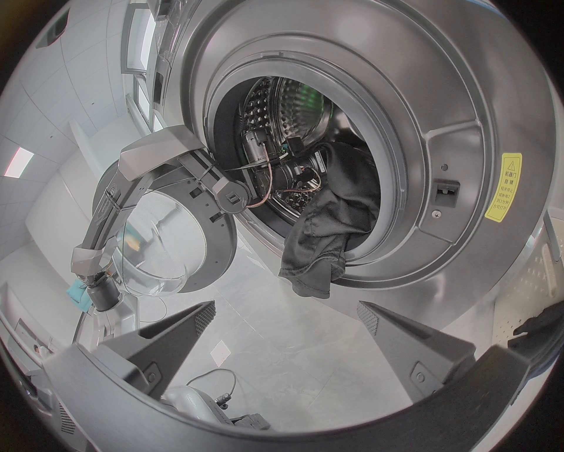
I'm checking: the surface at (200, 308) further than 3.9 centimetres from the camera?
Answer:
Yes.
The surface at (373, 112) or the surface at (321, 329), farther from camera?
Answer:
surface at (321, 329)
If I'm looking through this camera, how far away is the surface at (374, 268)? In cm, please. Number only.
Answer:
19.2
How distant is the surface at (219, 244) from the surface at (200, 308)? In cm, please. Number only.
Answer:
32.5
